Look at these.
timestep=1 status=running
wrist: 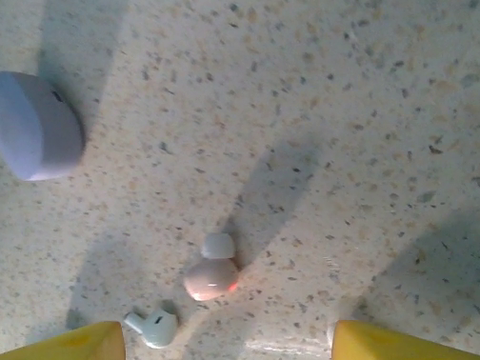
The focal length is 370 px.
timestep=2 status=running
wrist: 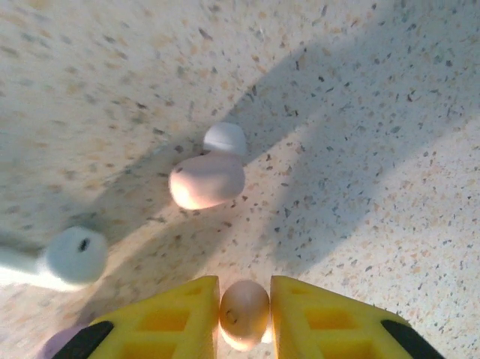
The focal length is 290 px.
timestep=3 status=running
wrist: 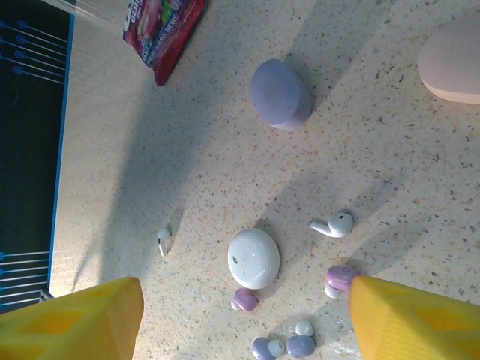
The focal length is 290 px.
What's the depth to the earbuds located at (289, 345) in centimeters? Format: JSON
{"estimate_cm": 21.5}

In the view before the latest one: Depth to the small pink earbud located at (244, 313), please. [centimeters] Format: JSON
{"estimate_cm": 8.3}

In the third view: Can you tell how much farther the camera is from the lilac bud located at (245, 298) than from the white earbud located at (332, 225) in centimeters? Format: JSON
{"estimate_cm": 4.8}

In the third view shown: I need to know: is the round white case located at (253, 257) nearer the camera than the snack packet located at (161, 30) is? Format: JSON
{"estimate": true}

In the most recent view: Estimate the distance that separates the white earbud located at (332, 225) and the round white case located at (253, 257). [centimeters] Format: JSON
{"estimate_cm": 6.9}

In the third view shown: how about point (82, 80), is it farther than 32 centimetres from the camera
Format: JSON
{"estimate": true}

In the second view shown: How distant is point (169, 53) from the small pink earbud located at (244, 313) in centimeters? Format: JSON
{"estimate_cm": 7.6}

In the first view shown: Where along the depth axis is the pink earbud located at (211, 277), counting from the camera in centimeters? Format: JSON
{"estimate_cm": 13.2}

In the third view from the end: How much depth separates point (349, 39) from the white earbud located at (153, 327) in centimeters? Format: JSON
{"estimate_cm": 4.2}

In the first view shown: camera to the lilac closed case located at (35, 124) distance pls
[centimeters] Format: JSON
{"estimate_cm": 16.4}

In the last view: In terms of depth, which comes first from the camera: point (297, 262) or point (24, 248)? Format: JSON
{"estimate": "point (297, 262)"}

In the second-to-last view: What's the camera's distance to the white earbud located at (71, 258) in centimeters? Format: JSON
{"estimate_cm": 7.5}

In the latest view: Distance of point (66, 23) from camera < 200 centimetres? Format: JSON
{"estimate": true}

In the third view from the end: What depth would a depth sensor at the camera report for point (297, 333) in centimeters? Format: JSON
{"estimate_cm": 12.8}

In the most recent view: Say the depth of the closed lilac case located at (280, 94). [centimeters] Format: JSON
{"estimate_cm": 22.2}

